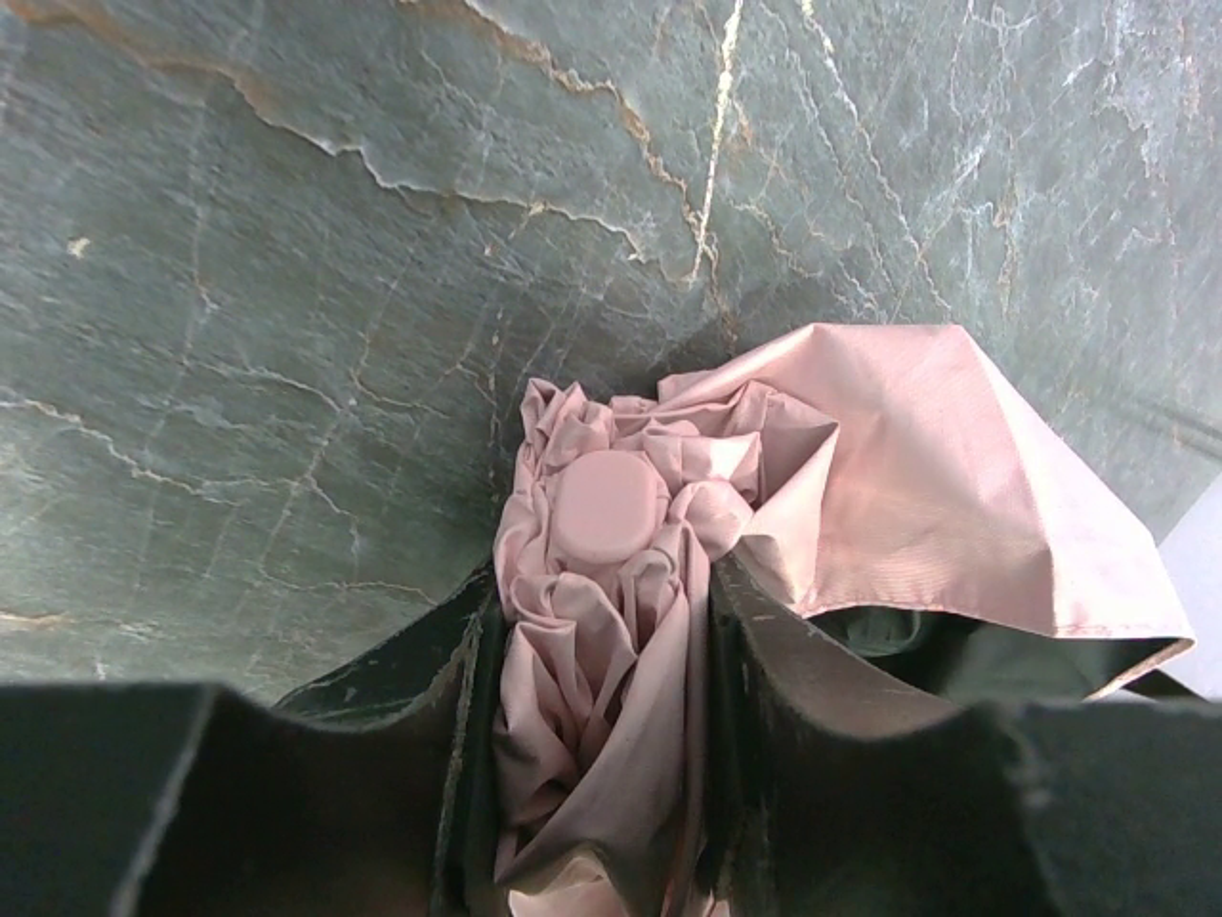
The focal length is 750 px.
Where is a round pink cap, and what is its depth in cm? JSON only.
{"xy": [604, 516], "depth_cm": 11.1}
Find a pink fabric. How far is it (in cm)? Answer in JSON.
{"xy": [871, 467], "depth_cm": 13.5}
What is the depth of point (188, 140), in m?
0.083
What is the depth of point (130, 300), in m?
0.088
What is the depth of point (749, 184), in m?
0.139
